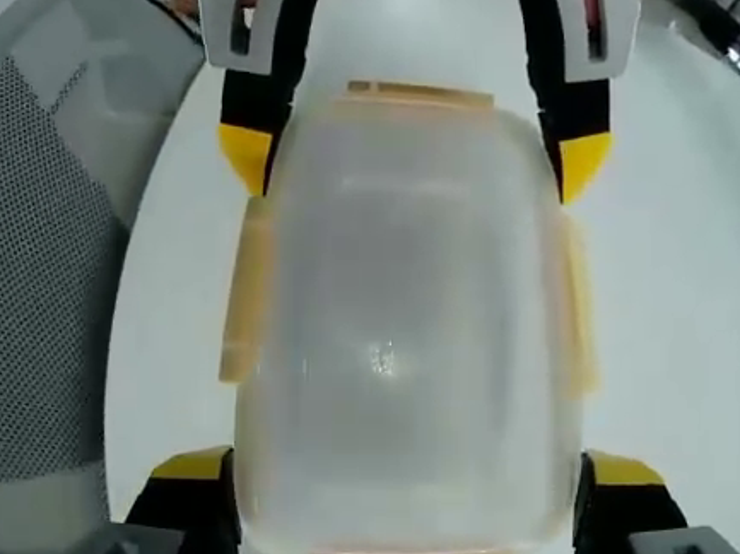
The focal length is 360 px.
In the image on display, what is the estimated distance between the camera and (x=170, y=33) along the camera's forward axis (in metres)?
0.23

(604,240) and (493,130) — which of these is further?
(604,240)

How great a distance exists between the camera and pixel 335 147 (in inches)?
5.33

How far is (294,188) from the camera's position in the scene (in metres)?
0.13

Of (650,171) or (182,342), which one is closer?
(182,342)

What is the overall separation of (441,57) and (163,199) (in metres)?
0.23

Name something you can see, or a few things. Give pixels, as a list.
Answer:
- lid (400, 334)

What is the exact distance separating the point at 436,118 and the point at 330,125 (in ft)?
0.14

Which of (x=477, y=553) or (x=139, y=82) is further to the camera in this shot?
(x=139, y=82)

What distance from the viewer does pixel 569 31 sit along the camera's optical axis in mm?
71

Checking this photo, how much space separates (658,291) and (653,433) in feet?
0.31

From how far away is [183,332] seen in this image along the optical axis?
6.94 inches

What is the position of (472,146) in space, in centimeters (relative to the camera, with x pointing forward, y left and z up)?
(13.7, -4.1, 5.4)

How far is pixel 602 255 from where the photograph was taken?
7.60 inches

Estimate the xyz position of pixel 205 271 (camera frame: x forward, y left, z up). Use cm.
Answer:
(18.8, 9.2, 0.4)

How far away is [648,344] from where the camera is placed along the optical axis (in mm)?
173

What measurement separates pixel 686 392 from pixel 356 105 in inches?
10.23

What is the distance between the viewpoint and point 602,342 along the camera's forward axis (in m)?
0.17
